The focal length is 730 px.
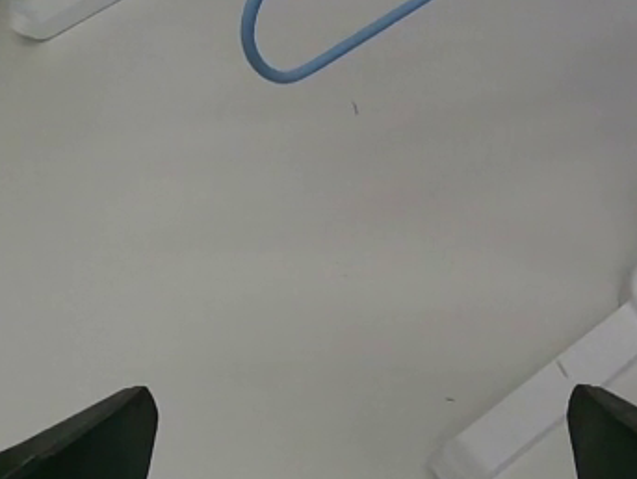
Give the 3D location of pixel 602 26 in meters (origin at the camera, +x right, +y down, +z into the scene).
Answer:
(0.227, -0.169, 0.583)

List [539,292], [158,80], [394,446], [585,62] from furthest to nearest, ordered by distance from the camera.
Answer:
[158,80] → [585,62] → [539,292] → [394,446]

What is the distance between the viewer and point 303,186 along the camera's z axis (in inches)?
21.27

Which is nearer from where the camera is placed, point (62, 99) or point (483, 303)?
point (483, 303)

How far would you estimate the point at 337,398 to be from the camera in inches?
17.78

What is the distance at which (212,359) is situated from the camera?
47.8 cm

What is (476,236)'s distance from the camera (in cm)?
49.9

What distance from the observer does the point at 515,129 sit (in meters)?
0.542

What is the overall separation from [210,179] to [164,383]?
16.2cm

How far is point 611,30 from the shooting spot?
0.581m

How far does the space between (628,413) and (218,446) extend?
1.177 ft

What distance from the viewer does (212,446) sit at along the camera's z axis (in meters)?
0.446

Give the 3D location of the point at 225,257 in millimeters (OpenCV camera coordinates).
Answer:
(-65, 13, 518)

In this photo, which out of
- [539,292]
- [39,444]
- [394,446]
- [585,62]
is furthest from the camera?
[585,62]

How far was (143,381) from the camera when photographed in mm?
477

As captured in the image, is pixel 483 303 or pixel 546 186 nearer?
pixel 483 303

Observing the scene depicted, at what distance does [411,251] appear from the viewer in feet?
1.640

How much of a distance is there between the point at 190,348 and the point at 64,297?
10.5cm

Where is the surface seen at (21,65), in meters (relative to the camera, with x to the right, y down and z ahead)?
(-0.250, -0.145, 0.646)

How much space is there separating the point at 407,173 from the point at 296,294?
0.405 ft

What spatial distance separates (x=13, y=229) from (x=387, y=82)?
0.305 metres

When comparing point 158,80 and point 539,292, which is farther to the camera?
point 158,80
